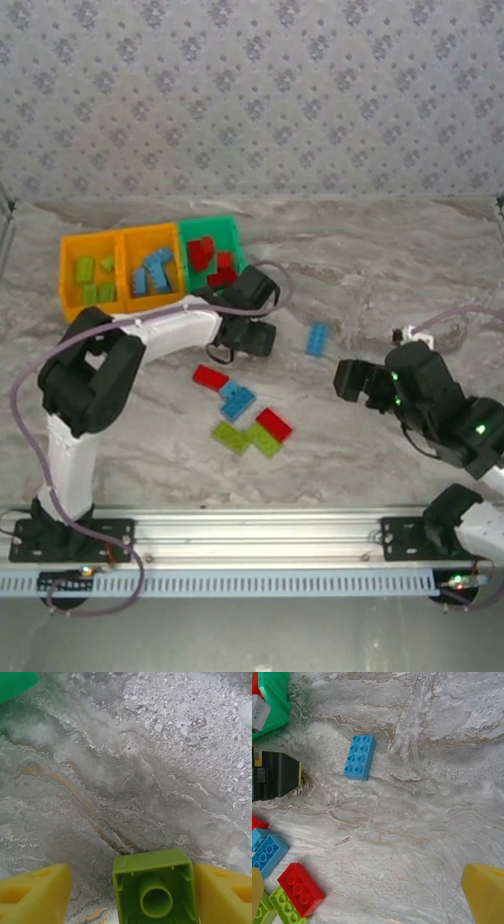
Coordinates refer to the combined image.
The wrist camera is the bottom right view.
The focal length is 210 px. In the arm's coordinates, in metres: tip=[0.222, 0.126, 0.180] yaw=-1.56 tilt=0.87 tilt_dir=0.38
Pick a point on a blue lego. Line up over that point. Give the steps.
Blue lego: at (360, 757)
Going straight down, the gripper lands at: (417, 873)
Offset right in the image: about -0.058 m
Offset up in the image: about 0.154 m
Image right, in the arm's axes = (cos(yaw), sin(yaw)) = (cos(-1.56), sin(-1.56)) = (0.011, -1.000)
Image up, in the arm's axes = (-sin(yaw), cos(yaw)) = (1.000, 0.011)
Move = offset right * image right + offset up * image up = -0.058 * (0.011, -1.000) + 0.154 * (1.000, 0.011) = (0.153, 0.060) m
New position = tip + move = (0.222, 0.126) + (0.153, 0.060) = (0.375, 0.186) m
Distance to move = sqrt(0.153^2 + 0.060^2) = 0.164 m
Lined up before the move (within 0.02 m)? 0.164 >= 0.02, so no
